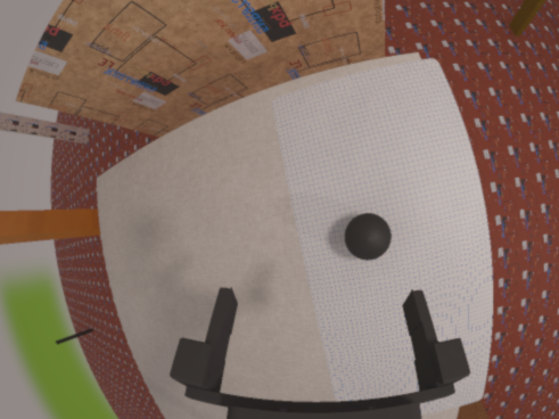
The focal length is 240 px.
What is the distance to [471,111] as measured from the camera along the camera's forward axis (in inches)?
30.63

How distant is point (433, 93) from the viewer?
11.64 inches

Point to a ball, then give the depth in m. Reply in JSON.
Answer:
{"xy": [368, 236], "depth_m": 0.282}

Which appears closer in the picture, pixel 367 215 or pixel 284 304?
pixel 367 215

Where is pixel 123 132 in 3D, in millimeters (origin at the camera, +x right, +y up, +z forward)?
(-1354, 644, 1689)

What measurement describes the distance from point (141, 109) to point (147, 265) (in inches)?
21.56

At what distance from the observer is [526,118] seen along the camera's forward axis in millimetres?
648

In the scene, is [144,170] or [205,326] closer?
[205,326]

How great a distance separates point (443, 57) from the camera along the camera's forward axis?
0.808 metres

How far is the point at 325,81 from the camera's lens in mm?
365

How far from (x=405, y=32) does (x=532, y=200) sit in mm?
1062

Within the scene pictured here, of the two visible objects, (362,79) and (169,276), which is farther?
(169,276)

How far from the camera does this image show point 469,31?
28.48 inches

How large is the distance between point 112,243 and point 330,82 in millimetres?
731

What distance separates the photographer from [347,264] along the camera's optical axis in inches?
14.05

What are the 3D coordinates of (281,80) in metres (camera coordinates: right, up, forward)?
(-0.001, 0.438, 0.732)

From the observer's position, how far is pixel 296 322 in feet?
1.287

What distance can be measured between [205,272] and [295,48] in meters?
0.618
